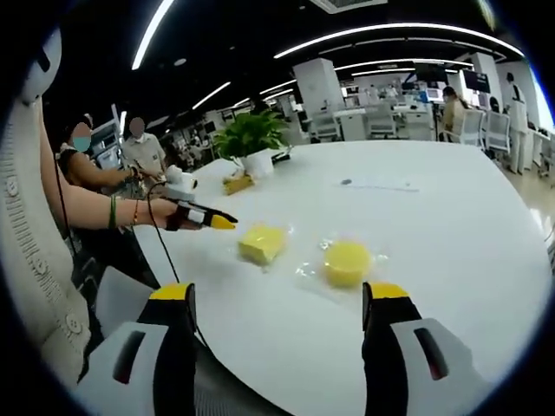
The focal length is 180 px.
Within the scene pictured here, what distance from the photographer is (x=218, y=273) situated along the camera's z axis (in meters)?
0.389

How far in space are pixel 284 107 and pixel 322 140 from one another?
243.2 cm

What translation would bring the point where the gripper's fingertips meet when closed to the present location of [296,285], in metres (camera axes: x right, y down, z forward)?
(0.020, 0.089, 0.177)

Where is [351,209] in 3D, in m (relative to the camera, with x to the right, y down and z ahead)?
(0.190, 0.011, 0.451)

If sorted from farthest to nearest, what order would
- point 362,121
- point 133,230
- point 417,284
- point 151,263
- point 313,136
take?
1. point 313,136
2. point 362,121
3. point 133,230
4. point 151,263
5. point 417,284

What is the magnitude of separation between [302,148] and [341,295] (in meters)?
1.077

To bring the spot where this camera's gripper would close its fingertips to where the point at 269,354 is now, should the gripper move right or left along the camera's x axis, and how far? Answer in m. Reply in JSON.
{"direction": "left", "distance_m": 0.025}

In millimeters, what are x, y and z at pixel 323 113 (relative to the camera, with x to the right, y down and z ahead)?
(901, -1836, 3244)

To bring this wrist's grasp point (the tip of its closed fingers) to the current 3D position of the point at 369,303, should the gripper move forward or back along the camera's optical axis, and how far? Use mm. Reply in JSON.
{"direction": "back", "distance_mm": 48}

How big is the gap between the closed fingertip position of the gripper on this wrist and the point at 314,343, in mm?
162

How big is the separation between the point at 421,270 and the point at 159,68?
4.249 m

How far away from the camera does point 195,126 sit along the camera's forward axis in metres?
5.059

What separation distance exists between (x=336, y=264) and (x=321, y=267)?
5.6 cm

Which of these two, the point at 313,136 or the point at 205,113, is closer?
the point at 313,136

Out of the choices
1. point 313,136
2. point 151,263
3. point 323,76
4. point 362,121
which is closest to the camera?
point 151,263

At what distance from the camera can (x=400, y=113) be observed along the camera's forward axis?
2223 millimetres

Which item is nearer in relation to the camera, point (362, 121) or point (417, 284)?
point (417, 284)

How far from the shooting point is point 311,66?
4.315 meters

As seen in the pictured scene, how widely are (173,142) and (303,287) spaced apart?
19.744 feet

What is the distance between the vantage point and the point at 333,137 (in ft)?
10.628

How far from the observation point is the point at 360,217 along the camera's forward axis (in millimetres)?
411

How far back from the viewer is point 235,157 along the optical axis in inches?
33.18

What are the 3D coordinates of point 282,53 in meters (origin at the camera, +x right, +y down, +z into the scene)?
(0.085, -3.554, 3.188)

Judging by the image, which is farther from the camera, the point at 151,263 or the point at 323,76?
the point at 323,76

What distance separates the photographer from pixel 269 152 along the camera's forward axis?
2.818ft

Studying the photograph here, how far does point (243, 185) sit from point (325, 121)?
3.080m

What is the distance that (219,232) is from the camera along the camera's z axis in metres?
0.549
